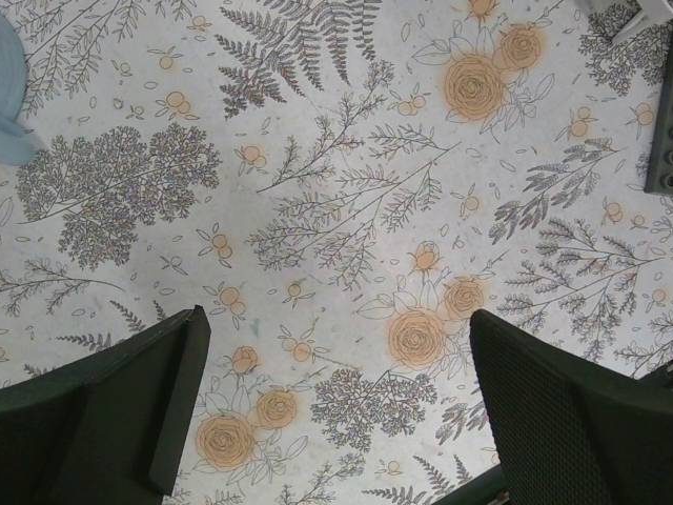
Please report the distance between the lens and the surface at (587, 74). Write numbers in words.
Three hundred two millimetres
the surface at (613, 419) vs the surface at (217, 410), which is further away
The surface at (217, 410)
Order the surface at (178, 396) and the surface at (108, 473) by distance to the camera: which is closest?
The surface at (108, 473)
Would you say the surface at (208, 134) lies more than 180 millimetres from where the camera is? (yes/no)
Yes
